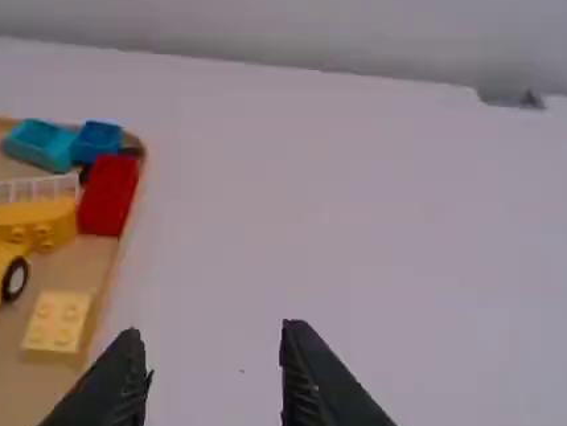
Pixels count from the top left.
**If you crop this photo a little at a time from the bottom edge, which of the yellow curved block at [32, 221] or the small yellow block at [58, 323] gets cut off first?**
the small yellow block

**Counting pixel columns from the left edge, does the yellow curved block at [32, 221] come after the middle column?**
no

